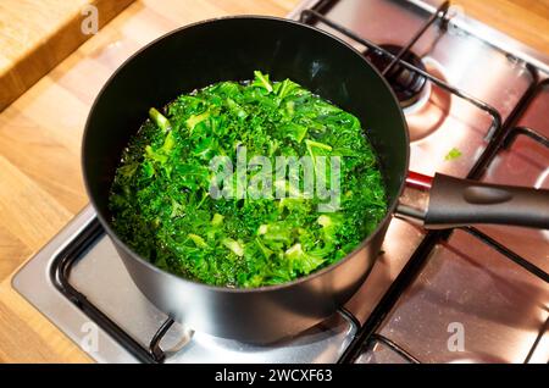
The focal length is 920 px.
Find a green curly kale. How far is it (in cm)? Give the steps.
Location: (244, 222)
Endpoints: (110, 195), (381, 176)
Size in pixels = sqrt((381 - 110)**2 + (195 - 176)**2) = 272 px
Physical size ~ 17.9 cm
Distance from the camera = focal length * physical size / size in pixels = 920 * 17.9 / 272 = 60.5 cm
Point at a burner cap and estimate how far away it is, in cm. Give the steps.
Location: (400, 73)
Endpoints: (381, 45), (420, 97)
Size in pixels = sqrt((420 - 381)**2 + (97 - 45)**2) = 65 px
Physical size ~ 4.7 cm
Distance from the camera = focal length * physical size / size in pixels = 920 * 4.7 / 65 = 66.5 cm
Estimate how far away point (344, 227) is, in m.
0.587
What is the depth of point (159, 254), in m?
0.585
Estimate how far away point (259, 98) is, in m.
0.647
